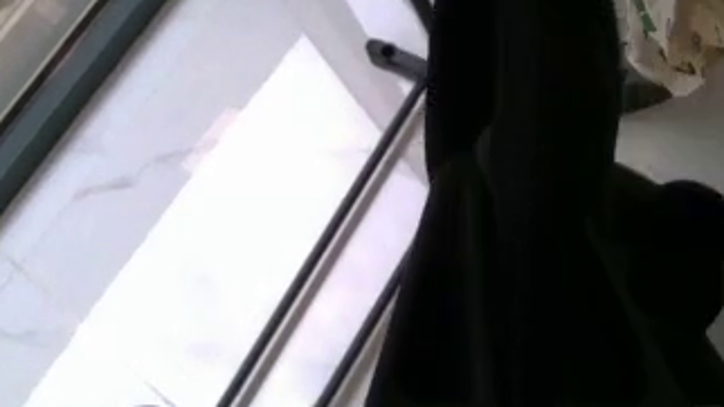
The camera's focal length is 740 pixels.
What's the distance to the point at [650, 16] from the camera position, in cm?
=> Close to 70.2 cm.
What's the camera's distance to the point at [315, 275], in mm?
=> Somewhere near 1213 mm.
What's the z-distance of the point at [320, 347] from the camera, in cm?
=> Its depth is about 117.2 cm.
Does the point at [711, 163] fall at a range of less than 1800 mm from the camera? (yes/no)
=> yes
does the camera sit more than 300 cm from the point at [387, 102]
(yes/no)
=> no
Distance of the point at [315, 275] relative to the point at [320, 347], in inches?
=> approx 4.6 in
